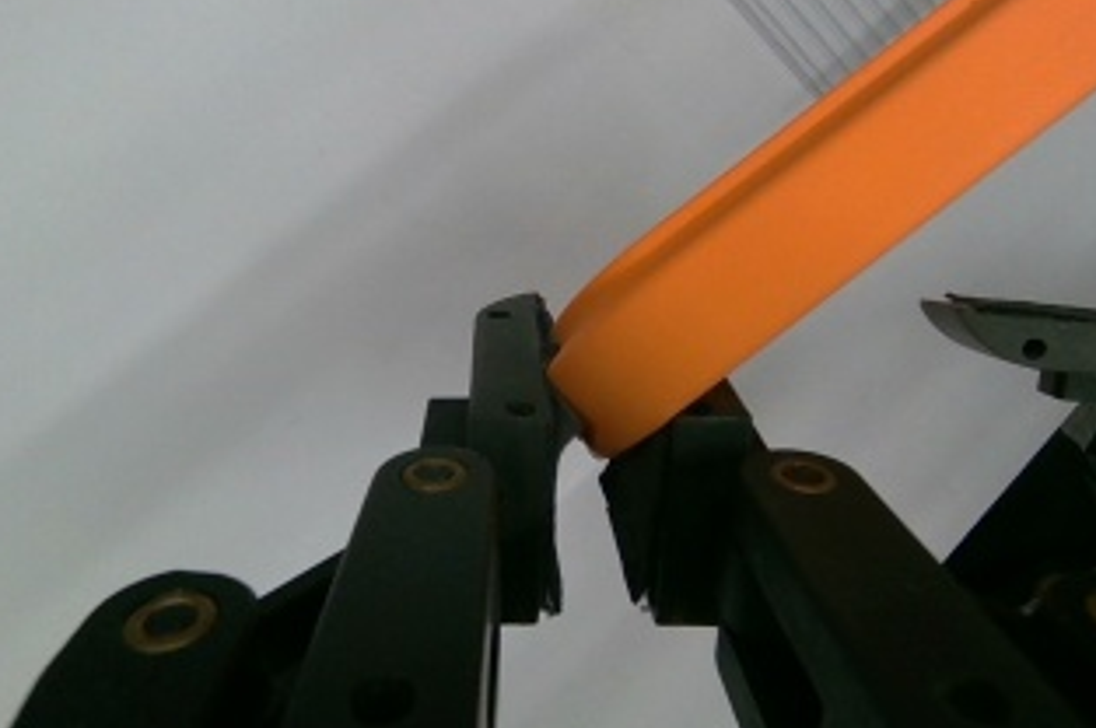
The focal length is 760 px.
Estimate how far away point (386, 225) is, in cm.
26.1
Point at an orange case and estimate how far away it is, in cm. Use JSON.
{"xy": [1073, 5], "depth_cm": 7.8}
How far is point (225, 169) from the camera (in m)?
0.254
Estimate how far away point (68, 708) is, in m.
0.051
